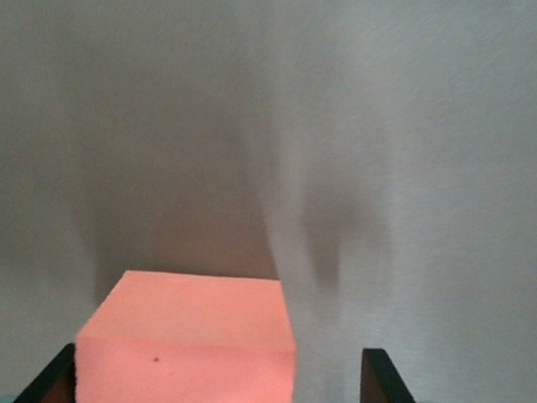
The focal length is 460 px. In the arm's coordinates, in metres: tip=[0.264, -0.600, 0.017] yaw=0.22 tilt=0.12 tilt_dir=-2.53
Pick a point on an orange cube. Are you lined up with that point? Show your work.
Orange cube: pixel (187, 377)
Spot straight below the gripper: (227, 371)
Gap right in the image ≈ -0.004 m
Gap up in the image ≈ 0.019 m
Image right, in the arm's axes = (cos(yaw), sin(yaw)) = (cos(0.22), sin(0.22)) = (0.976, 0.218)
Image up, in the arm's axes = (-sin(yaw), cos(yaw)) = (-0.218, 0.976)
Move = gap right × image right + gap up × image up = -0.004 × (0.976, 0.218) + 0.019 × (-0.218, 0.976) = (-0.008, 0.018) m
New position = tip + move = (0.264, -0.600) + (-0.008, 0.018) = (0.256, -0.582) m
Distance to move = √((-0.008)² + 0.018²) = 0.01970 m
Lined up (within 0.02 m)? 0.01970 < 0.02, so yes
